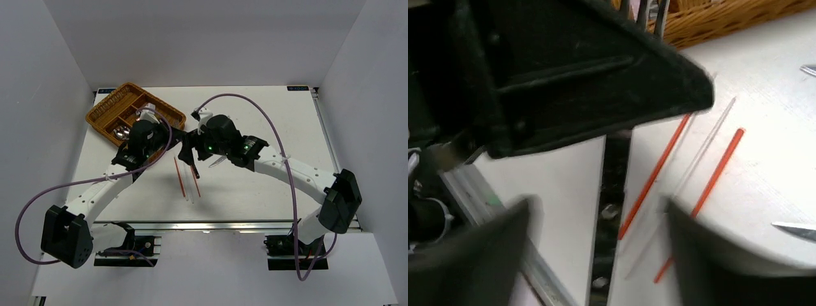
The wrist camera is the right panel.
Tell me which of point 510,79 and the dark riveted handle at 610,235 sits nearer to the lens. Point 510,79
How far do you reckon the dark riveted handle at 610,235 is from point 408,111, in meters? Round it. 0.10 meters
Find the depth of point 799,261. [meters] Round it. 0.30 meters
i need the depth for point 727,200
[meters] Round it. 0.33 meters
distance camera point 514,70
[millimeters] 110 millimeters
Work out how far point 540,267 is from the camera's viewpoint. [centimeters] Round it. 40 centimeters
